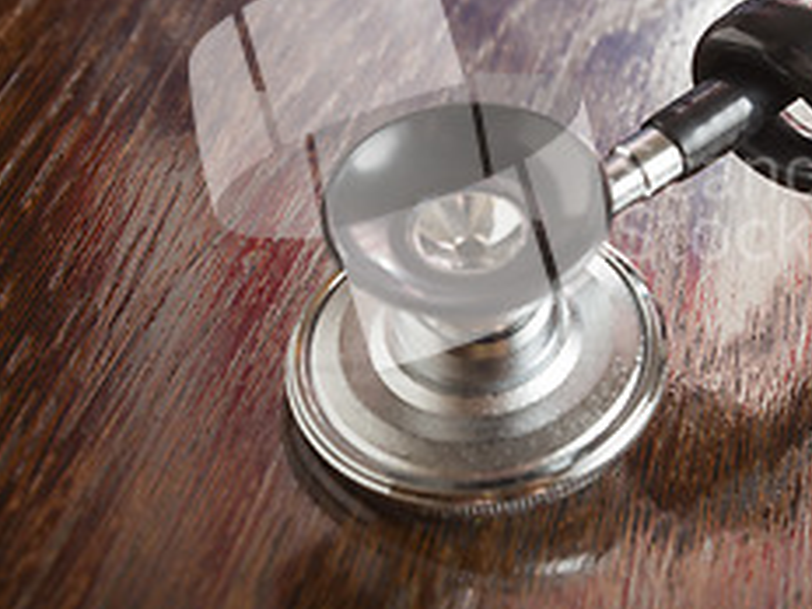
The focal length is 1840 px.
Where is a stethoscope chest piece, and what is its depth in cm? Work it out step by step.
Position in the image: (474, 316)
Endpoints: (470, 509), (477, 106)
Size in the image = √((477 − 470)² + (509 − 106)²) = 403 px
Real size ≈ 5.5 cm
Distance from the camera = focal length × real size / size in the image = 1840 × 5.5 / 403 = 25.1 cm
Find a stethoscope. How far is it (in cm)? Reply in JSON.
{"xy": [526, 201], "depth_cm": 24.8}
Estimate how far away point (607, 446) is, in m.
0.257
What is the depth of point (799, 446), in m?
0.266
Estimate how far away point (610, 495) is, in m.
0.256
